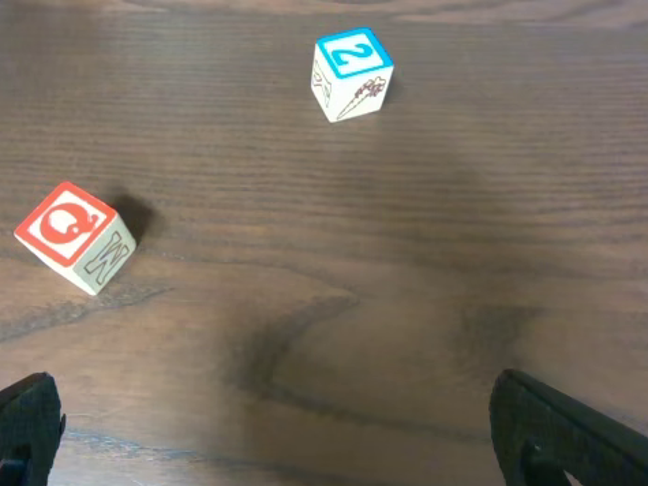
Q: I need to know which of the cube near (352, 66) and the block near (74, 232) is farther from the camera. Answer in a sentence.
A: Of the cube near (352, 66) and the block near (74, 232), the one sitting further away is the cube.
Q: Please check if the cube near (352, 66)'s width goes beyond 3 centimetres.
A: yes
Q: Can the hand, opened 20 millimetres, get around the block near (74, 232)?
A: no
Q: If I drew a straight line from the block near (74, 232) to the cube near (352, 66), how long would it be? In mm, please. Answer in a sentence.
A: Measured point to point, the block near (74, 232) and the cube near (352, 66) are 144 millimetres apart.
